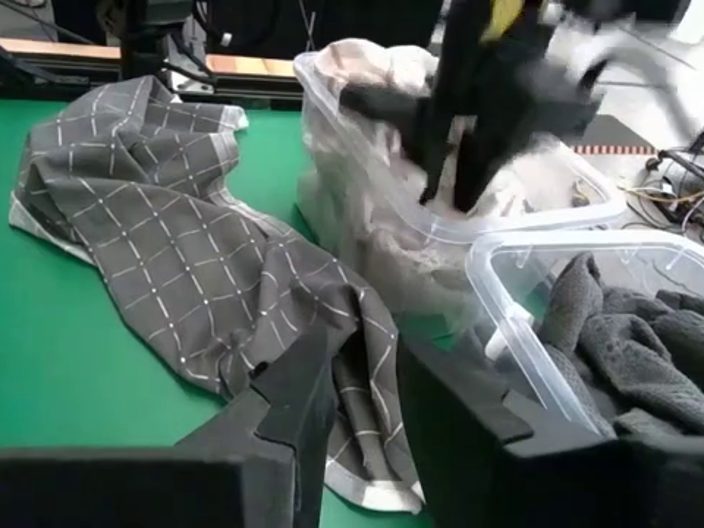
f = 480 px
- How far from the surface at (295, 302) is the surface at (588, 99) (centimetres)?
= 22.9
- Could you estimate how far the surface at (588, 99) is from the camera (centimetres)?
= 28.5
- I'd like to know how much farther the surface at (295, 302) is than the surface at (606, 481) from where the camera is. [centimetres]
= 30.8
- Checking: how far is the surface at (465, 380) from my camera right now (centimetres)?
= 8.0
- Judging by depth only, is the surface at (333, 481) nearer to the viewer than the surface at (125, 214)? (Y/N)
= Y.
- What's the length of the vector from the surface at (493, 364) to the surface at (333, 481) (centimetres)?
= 12.3
